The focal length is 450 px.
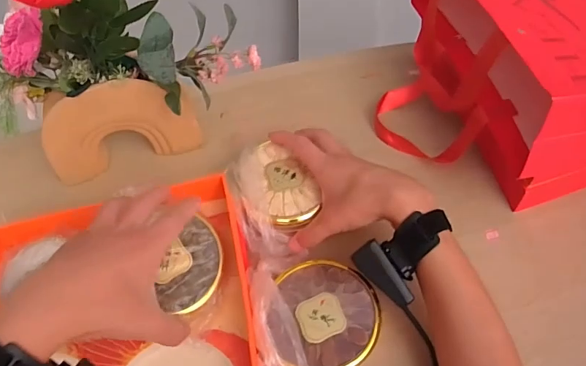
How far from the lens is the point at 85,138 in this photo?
0.513m

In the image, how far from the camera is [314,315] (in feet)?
1.325

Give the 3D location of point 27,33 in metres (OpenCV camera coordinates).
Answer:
(-0.246, -0.154, 0.364)

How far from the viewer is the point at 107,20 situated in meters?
0.376

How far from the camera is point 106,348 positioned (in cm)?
38.4

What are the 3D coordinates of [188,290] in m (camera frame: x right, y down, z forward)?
(-0.093, 0.098, 0.392)

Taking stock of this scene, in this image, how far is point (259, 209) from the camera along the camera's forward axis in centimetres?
47.1

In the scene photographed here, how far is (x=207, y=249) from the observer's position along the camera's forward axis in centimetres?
41.5

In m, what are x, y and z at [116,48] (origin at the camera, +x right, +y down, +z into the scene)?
(-0.168, -0.138, 0.412)

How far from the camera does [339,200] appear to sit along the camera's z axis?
0.436 m

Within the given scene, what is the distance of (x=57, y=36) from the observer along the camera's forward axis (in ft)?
1.352

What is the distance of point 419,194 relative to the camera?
0.406 meters
